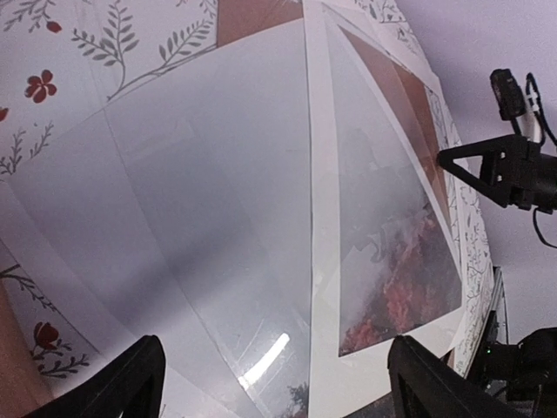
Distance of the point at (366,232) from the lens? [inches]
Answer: around 8.4in
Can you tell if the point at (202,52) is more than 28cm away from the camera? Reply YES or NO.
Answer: NO
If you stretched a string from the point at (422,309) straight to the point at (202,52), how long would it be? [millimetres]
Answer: around 284mm
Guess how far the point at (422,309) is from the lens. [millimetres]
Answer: around 253mm
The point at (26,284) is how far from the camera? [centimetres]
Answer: around 8.8cm
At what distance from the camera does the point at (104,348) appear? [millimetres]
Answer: around 102mm
